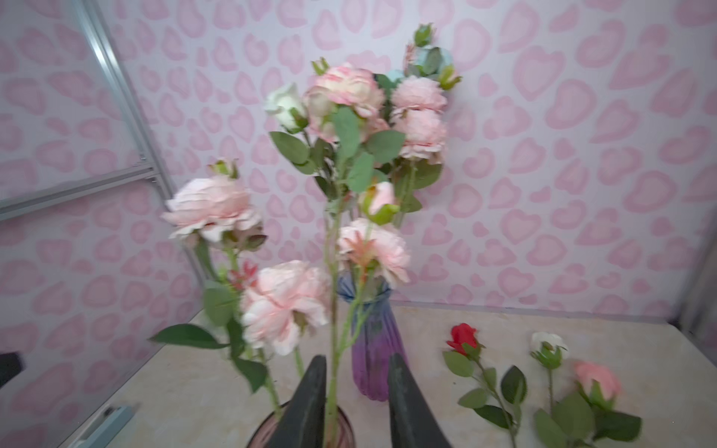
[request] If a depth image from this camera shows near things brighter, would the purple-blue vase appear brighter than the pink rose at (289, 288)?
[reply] no
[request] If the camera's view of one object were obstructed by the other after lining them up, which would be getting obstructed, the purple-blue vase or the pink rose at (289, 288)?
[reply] the purple-blue vase
